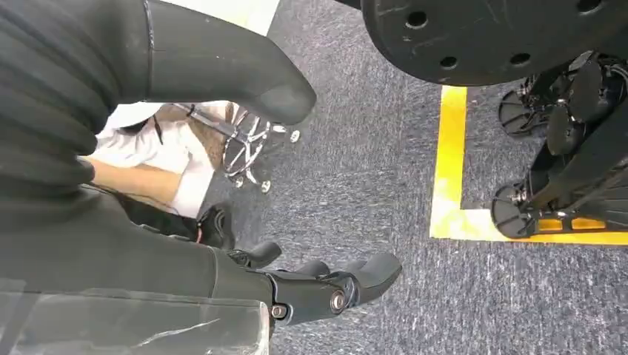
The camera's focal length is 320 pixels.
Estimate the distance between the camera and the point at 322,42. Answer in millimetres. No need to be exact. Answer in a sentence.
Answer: Its depth is about 1454mm.
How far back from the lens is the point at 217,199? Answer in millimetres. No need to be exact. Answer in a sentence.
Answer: The point at 217,199 sits about 1538mm away.
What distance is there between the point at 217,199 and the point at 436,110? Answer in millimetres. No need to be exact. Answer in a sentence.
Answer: I'd say 1074mm.
